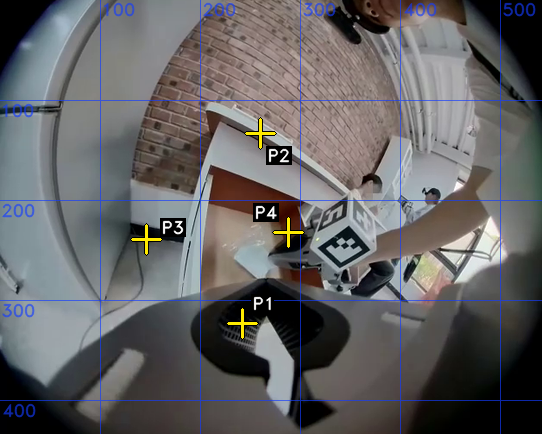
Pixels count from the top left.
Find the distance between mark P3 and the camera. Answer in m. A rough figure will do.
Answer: 0.63 m
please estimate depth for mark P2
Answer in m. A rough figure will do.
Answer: 0.18 m
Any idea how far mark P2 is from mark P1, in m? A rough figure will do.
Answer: 0.22 m
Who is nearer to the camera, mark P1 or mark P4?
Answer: mark P1
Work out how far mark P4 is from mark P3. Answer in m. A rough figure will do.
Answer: 0.89 m
